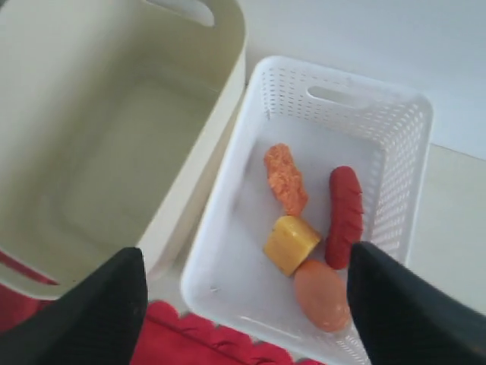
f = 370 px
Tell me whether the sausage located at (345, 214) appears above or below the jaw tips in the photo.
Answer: The sausage located at (345, 214) appears above the jaw tips in the photo.
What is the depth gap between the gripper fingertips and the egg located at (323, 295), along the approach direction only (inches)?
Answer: Moving straight along its axis, the tool tip reaches the level of the egg located at (323, 295) after 5.9 inches.
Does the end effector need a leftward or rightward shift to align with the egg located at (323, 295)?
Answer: Horizontally, the egg located at (323, 295) is offset from the gripper to the right.
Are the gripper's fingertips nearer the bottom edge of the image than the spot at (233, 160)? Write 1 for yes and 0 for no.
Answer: 1.
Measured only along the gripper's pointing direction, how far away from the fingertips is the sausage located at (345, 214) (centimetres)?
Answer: The axial distance from the jaws to the sausage located at (345, 214) is 20.0 centimetres.
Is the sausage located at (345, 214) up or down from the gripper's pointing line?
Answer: In the gripper's own frame, the vertical direction toward the sausage located at (345, 214) is down.
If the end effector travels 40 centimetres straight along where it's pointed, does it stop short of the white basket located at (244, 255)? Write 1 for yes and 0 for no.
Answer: 0
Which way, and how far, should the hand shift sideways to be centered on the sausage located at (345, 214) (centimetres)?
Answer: The lateral shift required before the jaws line up with the sausage located at (345, 214) is 9.5 centimetres to the right.
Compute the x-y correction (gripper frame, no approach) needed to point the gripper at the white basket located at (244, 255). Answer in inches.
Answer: The in-plane displacement from the gripper axis to the white basket located at (244, 255) amounts to 0.1 inches to the right and 4.9 inches down.
